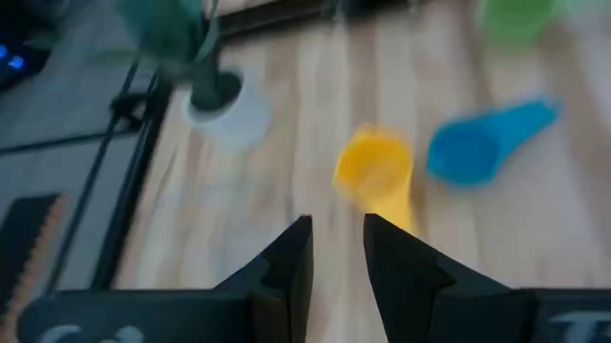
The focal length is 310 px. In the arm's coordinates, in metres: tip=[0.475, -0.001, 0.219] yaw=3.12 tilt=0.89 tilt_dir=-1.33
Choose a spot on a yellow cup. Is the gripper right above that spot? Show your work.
Yellow cup: at (374, 168)
Where the gripper would land: (391, 300)
Gap right in the image: about 0.001 m
Gap up in the image: about 0.137 m
Image right, in the arm's axes = (cos(yaw), sin(yaw)) = (cos(3.12), sin(3.12)) = (-1.000, 0.022)
Image up, in the arm's axes = (-sin(yaw), cos(yaw)) = (-0.022, -1.000)
Move = gap right * image right + gap up * image up = 0.001 * (-1.000, 0.022) + 0.137 * (-0.022, -1.000) = (-0.004, -0.137) m
New position = tip + move = (0.475, -0.001) + (-0.004, -0.137) = (0.471, -0.138) m
Length of the move = sqrt((-0.004)^2 + (-0.137)^2) = 0.137 m
Lined up (within 0.02 m)? 0.137 >= 0.02, so no
